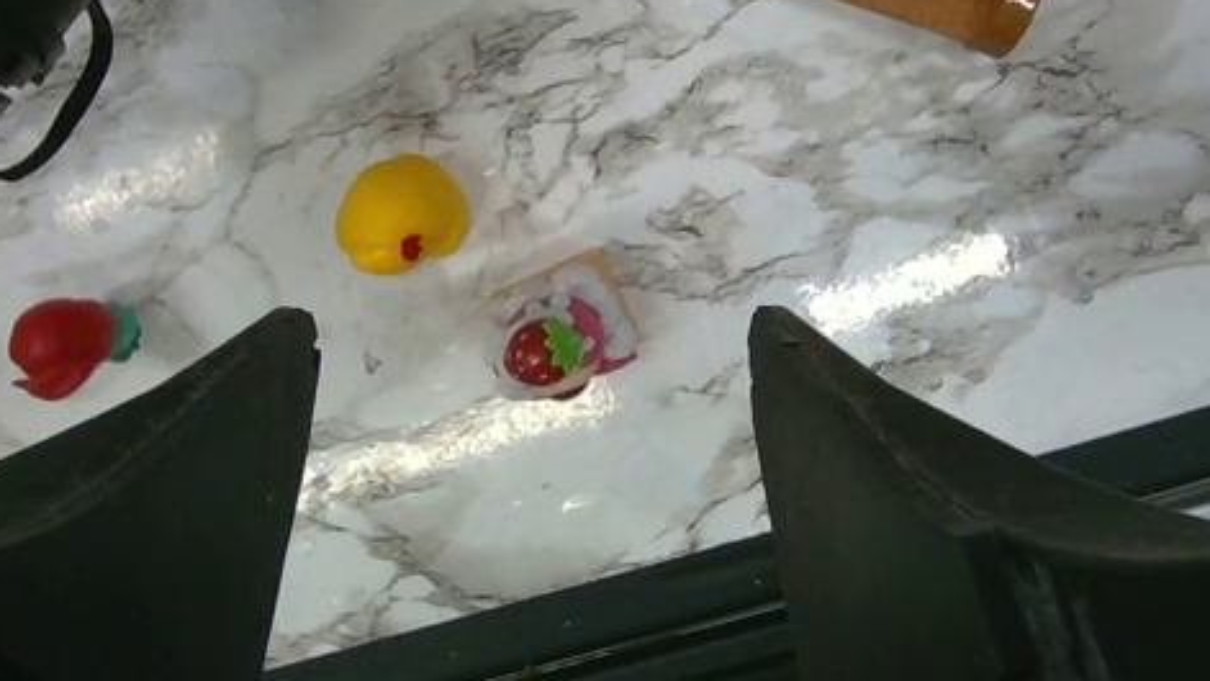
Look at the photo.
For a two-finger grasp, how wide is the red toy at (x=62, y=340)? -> Maybe 43 millimetres.
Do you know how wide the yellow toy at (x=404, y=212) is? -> My estimate is 47 millimetres.
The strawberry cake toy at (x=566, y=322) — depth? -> The camera is 324 millimetres from the strawberry cake toy at (x=566, y=322).
